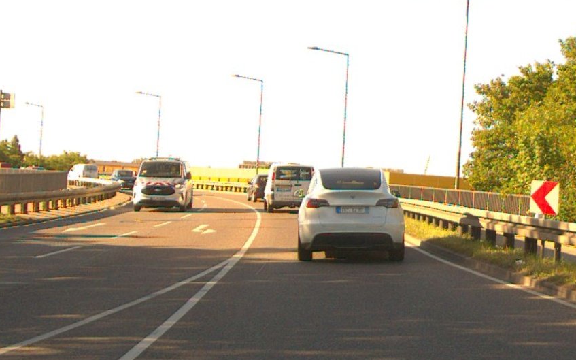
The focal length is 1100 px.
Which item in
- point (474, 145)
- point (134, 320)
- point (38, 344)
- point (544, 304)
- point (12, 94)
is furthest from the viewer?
point (474, 145)

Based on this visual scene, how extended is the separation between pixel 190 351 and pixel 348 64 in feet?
192

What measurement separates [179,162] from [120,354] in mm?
35116

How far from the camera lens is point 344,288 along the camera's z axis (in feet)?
49.2

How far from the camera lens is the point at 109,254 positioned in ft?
70.0

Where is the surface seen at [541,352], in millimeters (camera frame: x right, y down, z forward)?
(2233, 1455, 9547)

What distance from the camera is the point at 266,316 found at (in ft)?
39.8

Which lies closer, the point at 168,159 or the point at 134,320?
the point at 134,320

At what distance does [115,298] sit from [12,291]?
1.69 m

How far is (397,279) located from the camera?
1633 centimetres

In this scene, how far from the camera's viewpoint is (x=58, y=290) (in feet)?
49.2

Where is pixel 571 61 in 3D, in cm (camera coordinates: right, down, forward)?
(1081, -431, 4114)

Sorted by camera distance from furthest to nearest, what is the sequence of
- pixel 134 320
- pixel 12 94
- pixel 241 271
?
1. pixel 12 94
2. pixel 241 271
3. pixel 134 320

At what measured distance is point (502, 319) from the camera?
38.3 ft

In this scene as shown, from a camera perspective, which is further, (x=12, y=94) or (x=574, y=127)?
(x=12, y=94)

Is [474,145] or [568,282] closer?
[568,282]

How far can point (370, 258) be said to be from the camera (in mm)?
20036

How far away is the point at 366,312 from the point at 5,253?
1124 centimetres

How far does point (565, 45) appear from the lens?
40.2 meters

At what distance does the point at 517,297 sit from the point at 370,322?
328 centimetres

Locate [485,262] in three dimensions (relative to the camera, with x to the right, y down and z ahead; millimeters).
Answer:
(3280, 1305, 18038)

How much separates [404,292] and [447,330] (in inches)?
141

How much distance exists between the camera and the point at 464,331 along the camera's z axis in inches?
433
